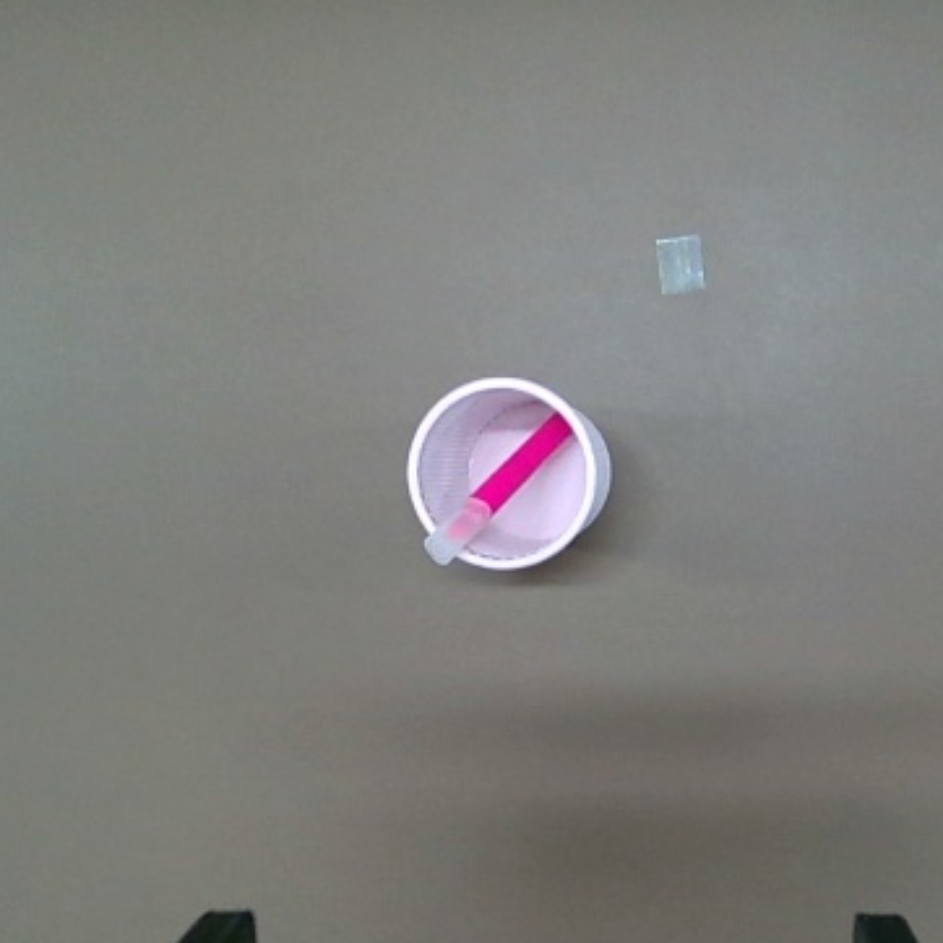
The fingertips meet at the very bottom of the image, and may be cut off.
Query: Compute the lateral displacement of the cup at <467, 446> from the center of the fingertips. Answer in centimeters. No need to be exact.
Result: left: 7 centimeters
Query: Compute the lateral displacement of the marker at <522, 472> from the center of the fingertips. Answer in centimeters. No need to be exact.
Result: left: 4 centimeters
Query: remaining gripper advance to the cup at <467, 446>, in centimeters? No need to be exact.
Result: 37 centimeters
